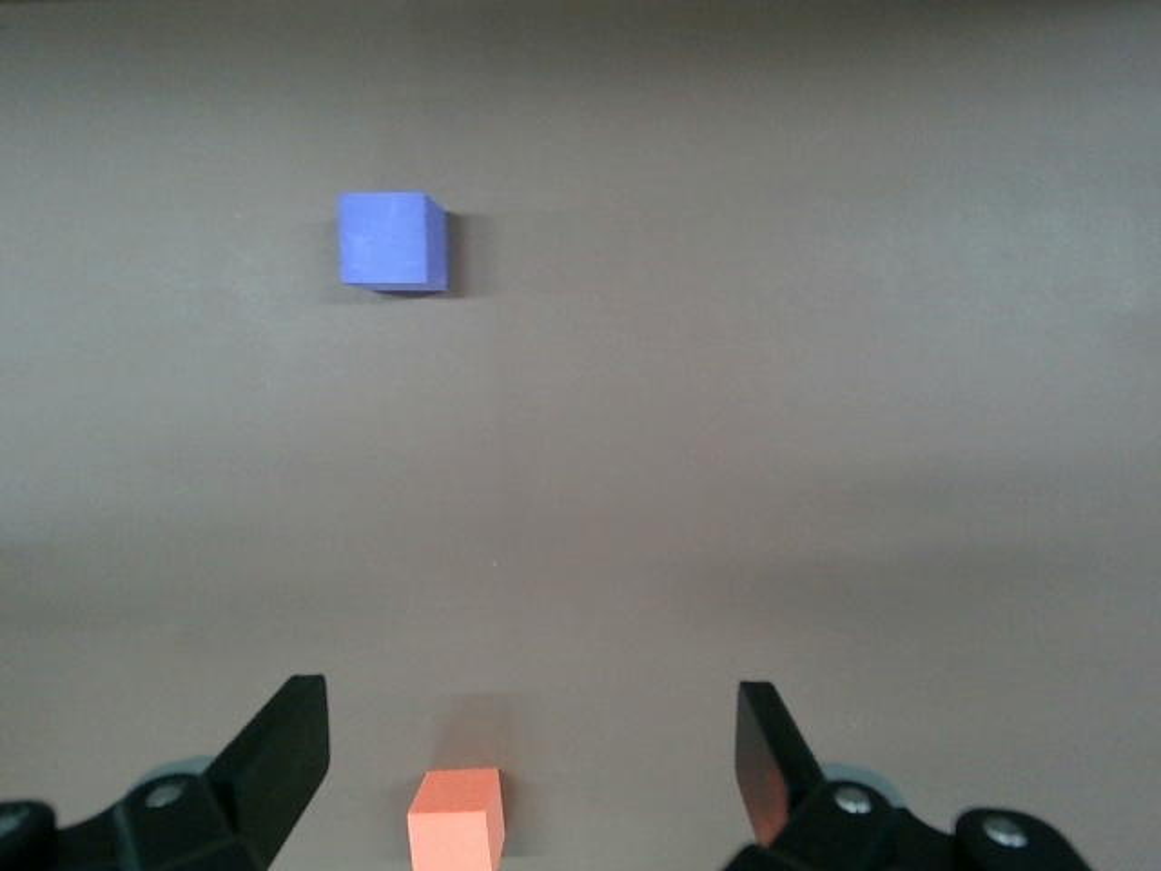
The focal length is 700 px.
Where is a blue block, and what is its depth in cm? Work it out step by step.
Location: (392, 231)
Endpoints: (392, 193), (392, 291)
Apparent size = 291 - 193 = 98 px
Actual size ~ 6.5 cm
Depth = focal length * actual size / apparent size = 700 * 6.5 / 98 = 46.4 cm
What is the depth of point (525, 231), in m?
0.53
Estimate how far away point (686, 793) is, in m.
0.58
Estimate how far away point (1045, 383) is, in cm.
53.5
